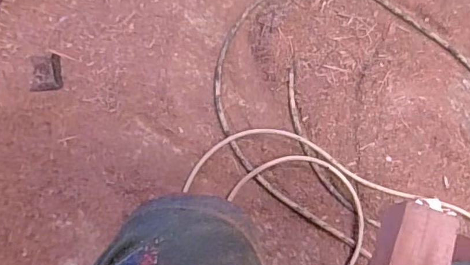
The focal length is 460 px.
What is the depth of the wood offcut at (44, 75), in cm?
68.4
